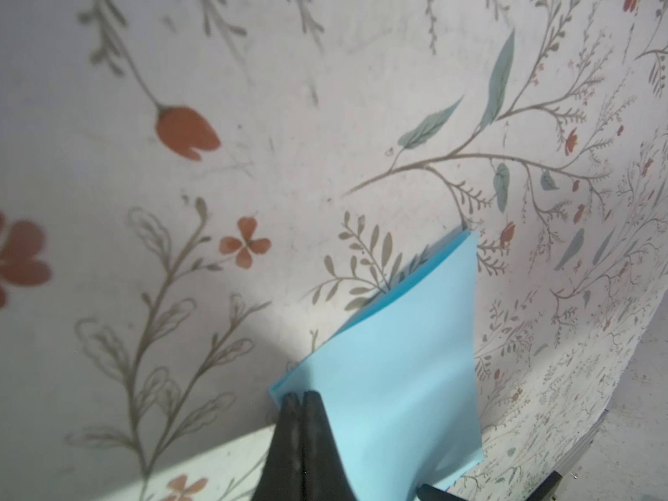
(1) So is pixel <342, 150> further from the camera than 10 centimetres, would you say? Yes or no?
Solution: No.
